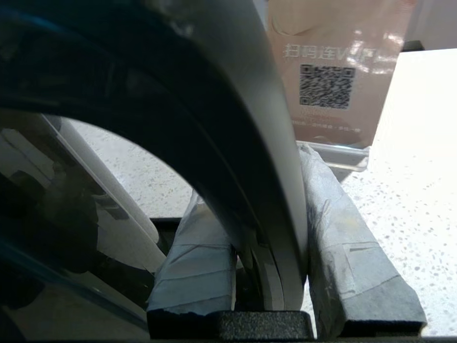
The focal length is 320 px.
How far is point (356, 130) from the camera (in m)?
0.297
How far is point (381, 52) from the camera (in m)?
0.234
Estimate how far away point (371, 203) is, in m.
0.288
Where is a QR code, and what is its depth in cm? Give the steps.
Location: (325, 80)
Endpoints: (299, 84), (352, 89)
Apparent span = sqrt((352 - 299)^2 + (89 - 84)^2) = 53 px
Actual span ≈ 4.5 cm
Depth = focal length * actual span / apparent span = 320 * 4.5 / 53 = 27.2 cm
